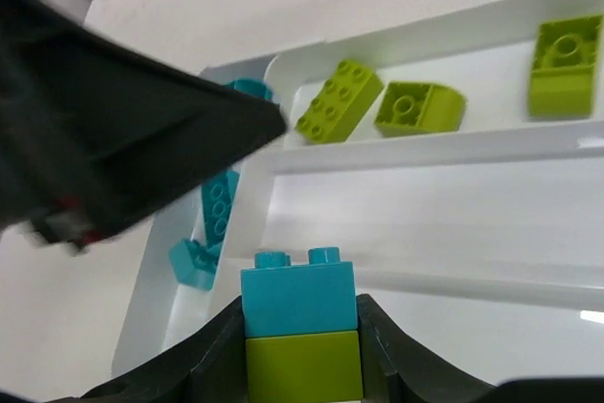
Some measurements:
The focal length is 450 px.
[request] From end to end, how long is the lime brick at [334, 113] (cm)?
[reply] about 6.3 cm
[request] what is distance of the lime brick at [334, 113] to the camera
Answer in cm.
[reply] about 30.5 cm
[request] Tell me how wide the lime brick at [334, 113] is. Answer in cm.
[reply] about 3.5 cm
